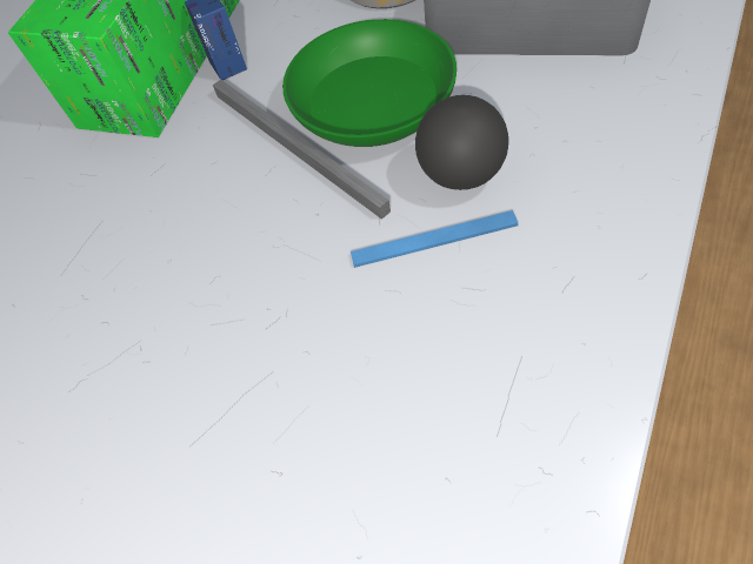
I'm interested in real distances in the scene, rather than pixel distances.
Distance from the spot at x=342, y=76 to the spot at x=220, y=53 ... 95 millimetres
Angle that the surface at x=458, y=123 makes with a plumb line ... 68 degrees
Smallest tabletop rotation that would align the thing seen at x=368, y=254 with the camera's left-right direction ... 13 degrees
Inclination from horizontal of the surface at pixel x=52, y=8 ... 0 degrees
